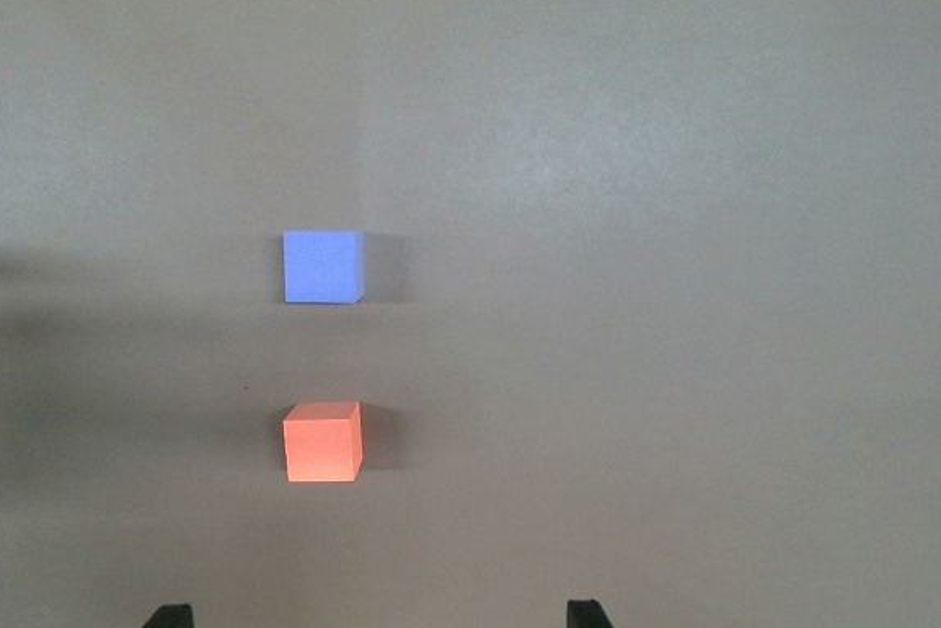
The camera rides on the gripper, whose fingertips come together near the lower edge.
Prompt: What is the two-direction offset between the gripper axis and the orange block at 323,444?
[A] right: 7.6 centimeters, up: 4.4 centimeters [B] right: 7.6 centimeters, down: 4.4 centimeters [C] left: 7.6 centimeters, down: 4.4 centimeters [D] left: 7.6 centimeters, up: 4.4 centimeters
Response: [C] left: 7.6 centimeters, down: 4.4 centimeters

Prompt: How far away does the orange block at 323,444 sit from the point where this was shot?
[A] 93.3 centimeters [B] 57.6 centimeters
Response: [B] 57.6 centimeters

